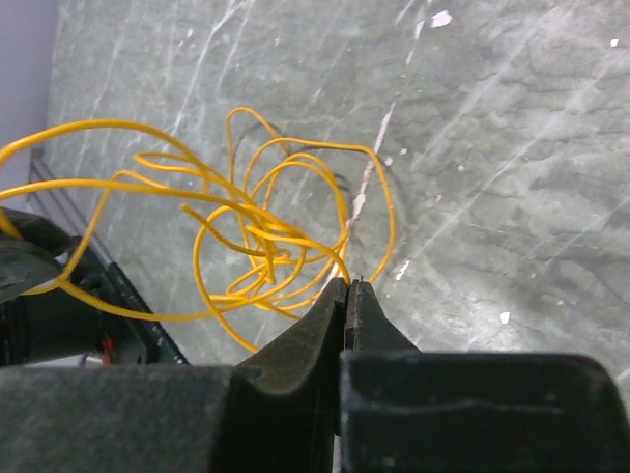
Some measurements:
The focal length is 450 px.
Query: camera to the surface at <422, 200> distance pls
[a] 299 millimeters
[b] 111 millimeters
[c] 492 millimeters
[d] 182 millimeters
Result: [d] 182 millimeters
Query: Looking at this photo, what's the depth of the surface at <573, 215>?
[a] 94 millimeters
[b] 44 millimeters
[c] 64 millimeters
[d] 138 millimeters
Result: [d] 138 millimeters
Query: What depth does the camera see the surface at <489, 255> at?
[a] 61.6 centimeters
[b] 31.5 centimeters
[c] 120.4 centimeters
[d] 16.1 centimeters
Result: [d] 16.1 centimeters
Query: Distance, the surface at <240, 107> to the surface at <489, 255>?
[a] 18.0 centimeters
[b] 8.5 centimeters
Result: [a] 18.0 centimeters
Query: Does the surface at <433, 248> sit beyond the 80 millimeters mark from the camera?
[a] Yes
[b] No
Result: [a] Yes
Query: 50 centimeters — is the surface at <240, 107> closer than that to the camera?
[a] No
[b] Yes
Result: [b] Yes
